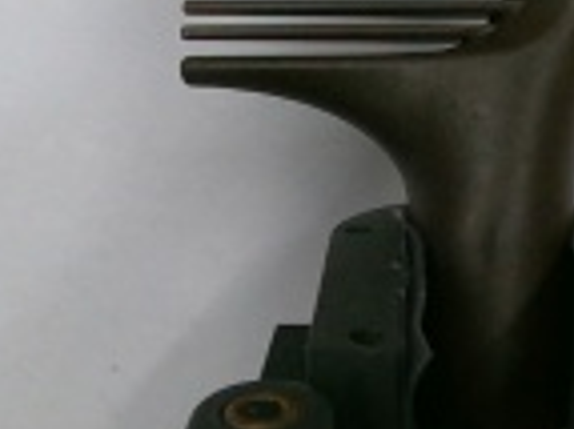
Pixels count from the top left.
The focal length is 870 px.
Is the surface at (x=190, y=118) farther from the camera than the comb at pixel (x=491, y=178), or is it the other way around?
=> the surface at (x=190, y=118)
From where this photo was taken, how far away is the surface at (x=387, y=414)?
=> about 7.4 centimeters
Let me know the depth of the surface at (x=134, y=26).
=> about 14.0 centimeters
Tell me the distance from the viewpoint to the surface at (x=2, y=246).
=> about 14.0 centimeters
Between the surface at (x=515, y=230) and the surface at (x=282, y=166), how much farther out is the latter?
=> about 4.7 centimeters
